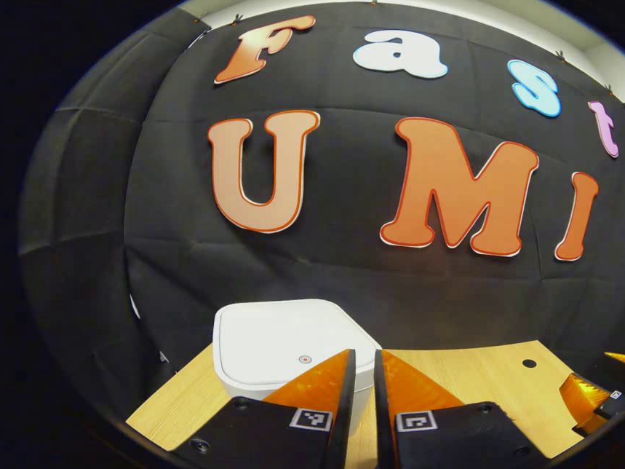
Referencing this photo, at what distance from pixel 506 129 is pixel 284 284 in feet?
2.431

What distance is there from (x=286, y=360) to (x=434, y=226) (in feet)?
1.383

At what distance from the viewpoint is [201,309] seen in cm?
74.4

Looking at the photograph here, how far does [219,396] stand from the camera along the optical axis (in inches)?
16.44

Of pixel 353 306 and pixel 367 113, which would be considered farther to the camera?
pixel 353 306

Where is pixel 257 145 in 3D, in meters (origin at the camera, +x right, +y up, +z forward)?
(-0.146, 0.246, 0.529)

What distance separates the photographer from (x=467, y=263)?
1.545 feet

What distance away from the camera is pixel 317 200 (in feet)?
1.700

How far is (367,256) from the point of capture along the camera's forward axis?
1.744ft

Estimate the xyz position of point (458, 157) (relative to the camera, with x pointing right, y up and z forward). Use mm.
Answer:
(300, 194, 403)

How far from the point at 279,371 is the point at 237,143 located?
0.557m

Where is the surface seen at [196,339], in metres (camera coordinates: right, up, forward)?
(-0.489, -0.449, 0.757)

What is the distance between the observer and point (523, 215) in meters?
0.392

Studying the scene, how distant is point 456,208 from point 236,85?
2.271 ft

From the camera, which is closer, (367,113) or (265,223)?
(367,113)

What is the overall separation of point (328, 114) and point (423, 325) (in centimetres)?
67.9

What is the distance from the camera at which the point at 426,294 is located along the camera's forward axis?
0.529 metres

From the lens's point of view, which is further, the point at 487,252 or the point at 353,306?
the point at 353,306

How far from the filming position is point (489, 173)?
39.0 cm

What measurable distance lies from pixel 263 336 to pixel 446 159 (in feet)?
1.666

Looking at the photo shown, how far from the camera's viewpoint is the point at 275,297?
2.133ft
